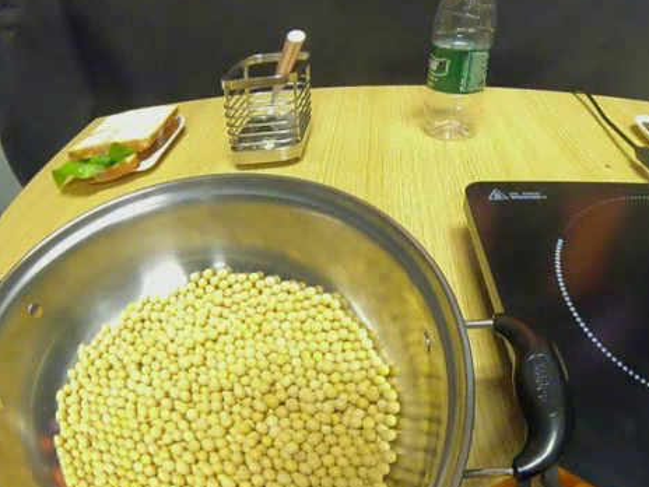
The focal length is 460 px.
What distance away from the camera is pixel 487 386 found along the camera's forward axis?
8.44 inches

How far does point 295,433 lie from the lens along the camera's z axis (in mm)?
207

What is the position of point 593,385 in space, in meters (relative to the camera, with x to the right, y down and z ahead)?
(0.109, 0.070, 0.154)

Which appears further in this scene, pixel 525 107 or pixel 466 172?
pixel 525 107

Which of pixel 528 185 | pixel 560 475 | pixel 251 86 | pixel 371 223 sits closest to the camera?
pixel 560 475

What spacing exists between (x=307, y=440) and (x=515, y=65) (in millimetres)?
712

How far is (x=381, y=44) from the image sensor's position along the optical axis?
66.6cm

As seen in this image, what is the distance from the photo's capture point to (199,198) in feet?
0.970

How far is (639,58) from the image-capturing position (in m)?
0.596

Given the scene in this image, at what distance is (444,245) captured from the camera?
1.079 ft

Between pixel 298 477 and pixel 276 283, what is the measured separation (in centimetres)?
13.6

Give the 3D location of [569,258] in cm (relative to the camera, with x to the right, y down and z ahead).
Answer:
(13.4, 0.9, 21.8)

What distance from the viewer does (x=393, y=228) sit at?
23.1 cm

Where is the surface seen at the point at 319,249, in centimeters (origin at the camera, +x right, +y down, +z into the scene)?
(-0.3, 0.4, 27.3)

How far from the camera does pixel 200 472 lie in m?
0.195

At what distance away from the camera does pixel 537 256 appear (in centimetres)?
22.3

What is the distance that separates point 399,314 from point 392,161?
258mm

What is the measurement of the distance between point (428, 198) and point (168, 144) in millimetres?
329

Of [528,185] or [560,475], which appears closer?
[560,475]

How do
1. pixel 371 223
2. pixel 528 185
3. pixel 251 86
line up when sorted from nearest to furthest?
pixel 371 223 < pixel 528 185 < pixel 251 86

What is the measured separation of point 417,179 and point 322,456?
0.974 feet

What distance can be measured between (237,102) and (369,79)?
35.9 cm

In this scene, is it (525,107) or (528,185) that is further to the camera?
(525,107)
